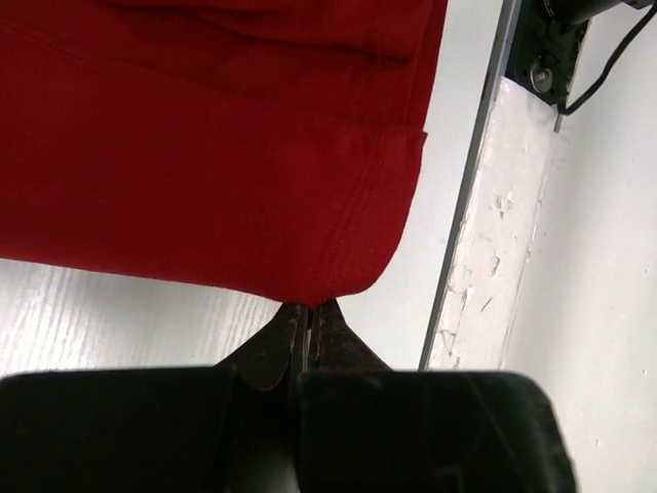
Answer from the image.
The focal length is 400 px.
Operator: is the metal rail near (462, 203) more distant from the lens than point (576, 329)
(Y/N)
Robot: N
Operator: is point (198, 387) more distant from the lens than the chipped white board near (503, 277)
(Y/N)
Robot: N
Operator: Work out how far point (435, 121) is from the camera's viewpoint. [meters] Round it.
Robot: 0.34 m
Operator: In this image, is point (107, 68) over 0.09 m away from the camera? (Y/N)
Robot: Y
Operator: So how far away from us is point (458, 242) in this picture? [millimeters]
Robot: 355 mm
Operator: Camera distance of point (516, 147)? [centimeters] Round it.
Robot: 38 cm
